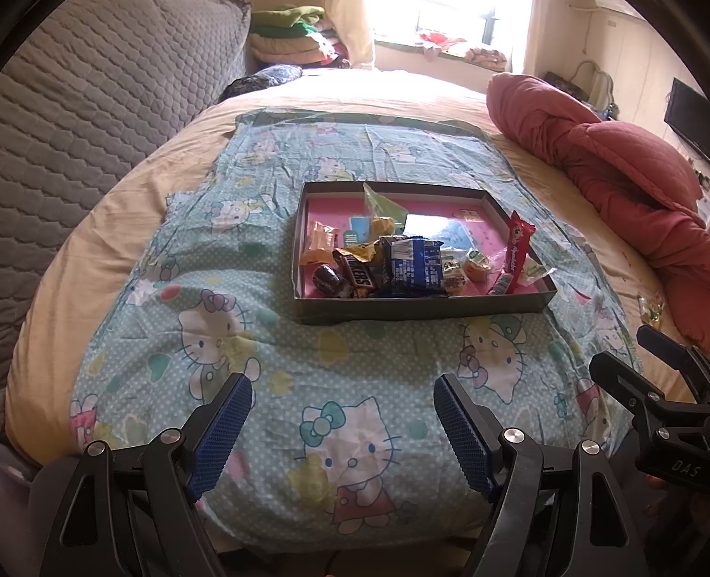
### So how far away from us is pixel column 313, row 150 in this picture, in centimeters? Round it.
53 cm

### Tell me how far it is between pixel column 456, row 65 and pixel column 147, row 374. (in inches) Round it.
127 in

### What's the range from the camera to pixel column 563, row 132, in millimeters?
589 mm

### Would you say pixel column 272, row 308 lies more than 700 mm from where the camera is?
no

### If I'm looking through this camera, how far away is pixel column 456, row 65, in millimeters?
2098 mm

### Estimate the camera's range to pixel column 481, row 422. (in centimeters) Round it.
8 cm

